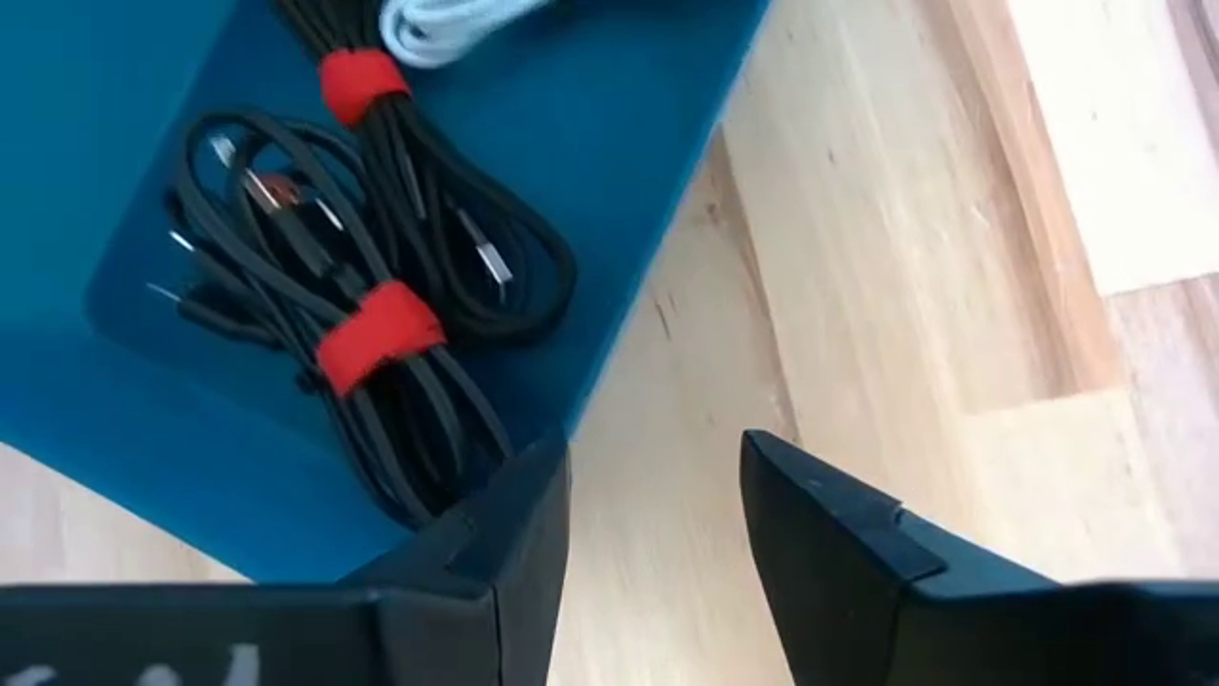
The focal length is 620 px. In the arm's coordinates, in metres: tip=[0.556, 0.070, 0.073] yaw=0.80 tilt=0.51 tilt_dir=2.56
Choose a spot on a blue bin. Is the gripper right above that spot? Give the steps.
Blue bin: pixel (162, 412)
Spot straight below the gripper: (667, 447)
Offset right in the picture ≈ -0.138 m
Offset up in the picture ≈ 0.009 m
Picture right, in the arm's axes = (cos(yaw), sin(yaw)) = (cos(0.80), sin(0.80)) = (0.697, 0.717)
Picture up, in the arm's axes = (-sin(yaw), cos(yaw)) = (-0.717, 0.697)
Move = offset right * picture right + offset up * picture up = -0.138 * (0.697, 0.717) + 0.009 * (-0.717, 0.697) = (-0.103, -0.093) m
Target = tip + move = (0.556, 0.070) + (-0.103, -0.093) = (0.453, -0.023) m
Length of the move = sqrt((-0.103)^2 + (-0.093)^2) = 0.139 m
Lined up (within 0.02 m)? 0.139 >= 0.02, so no
